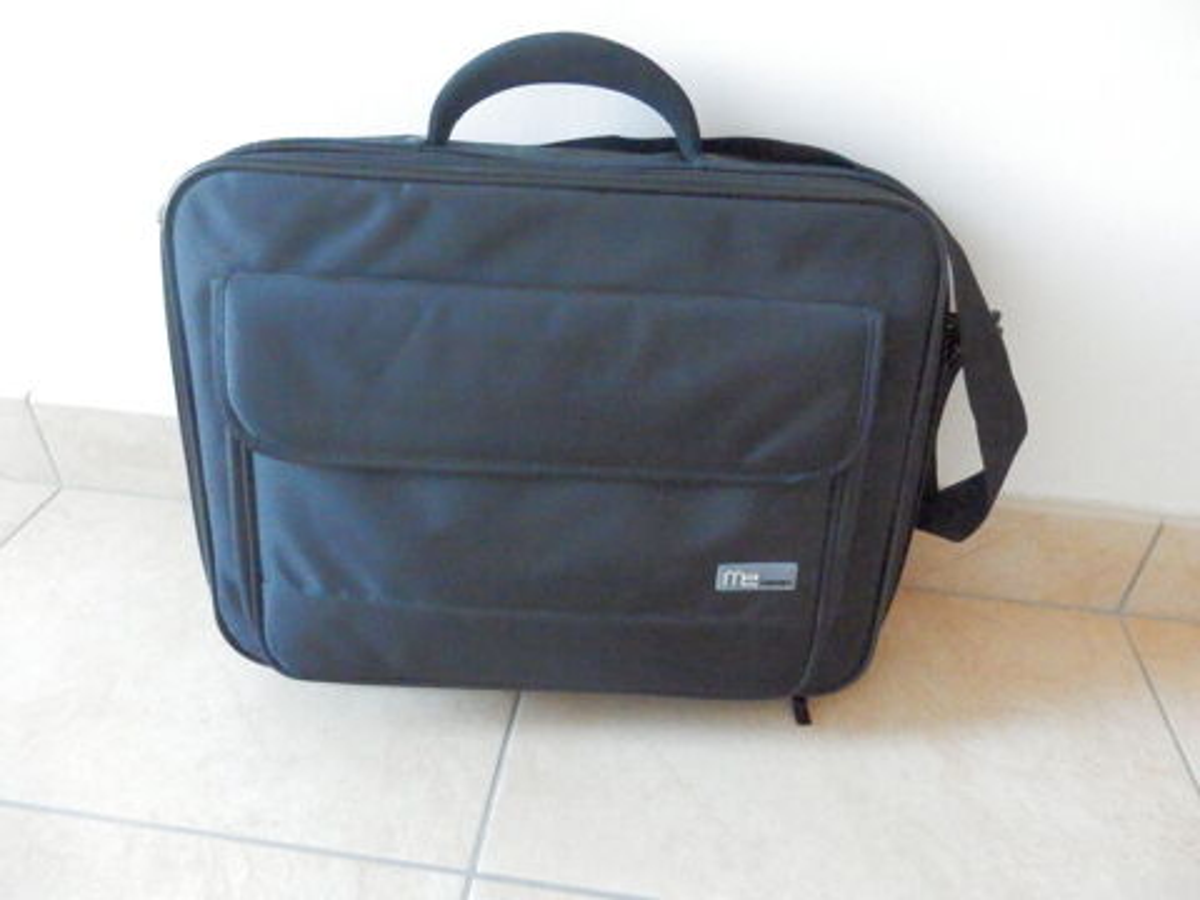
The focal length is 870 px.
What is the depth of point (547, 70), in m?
0.44
